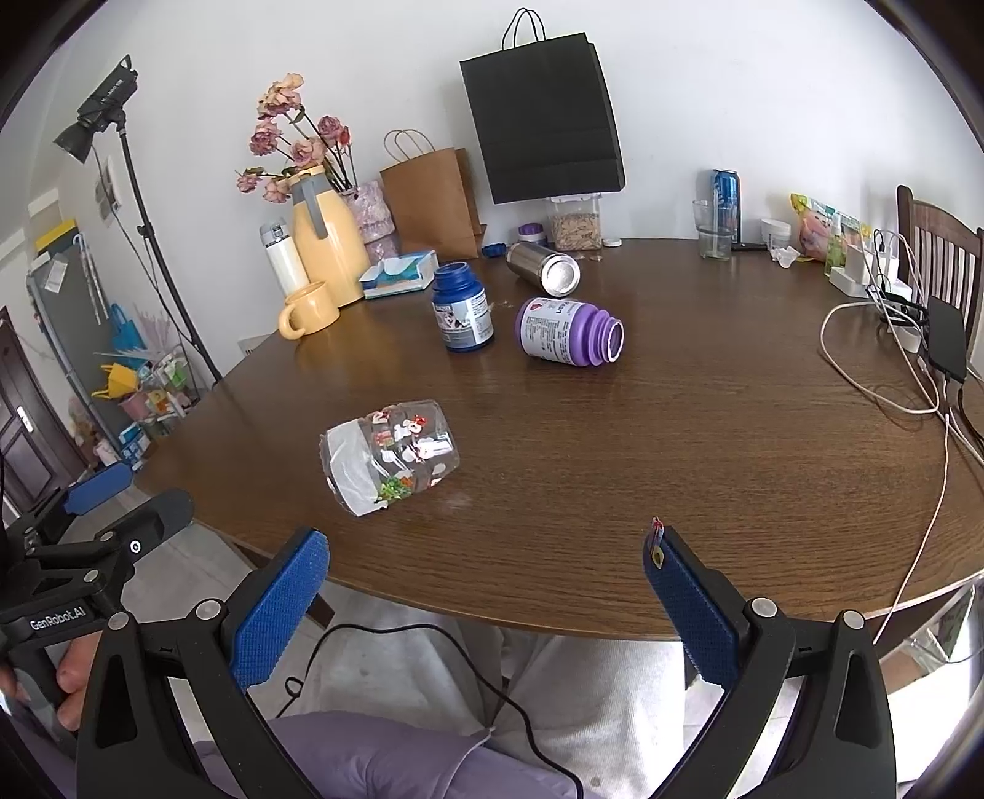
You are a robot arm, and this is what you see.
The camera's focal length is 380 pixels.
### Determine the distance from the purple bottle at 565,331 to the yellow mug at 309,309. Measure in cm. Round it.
50 cm

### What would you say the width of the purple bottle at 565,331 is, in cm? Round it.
6 cm

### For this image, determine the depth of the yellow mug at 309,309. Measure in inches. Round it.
24 in

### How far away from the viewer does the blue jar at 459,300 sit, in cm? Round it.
40 cm

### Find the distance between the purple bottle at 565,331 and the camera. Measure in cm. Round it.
34 cm

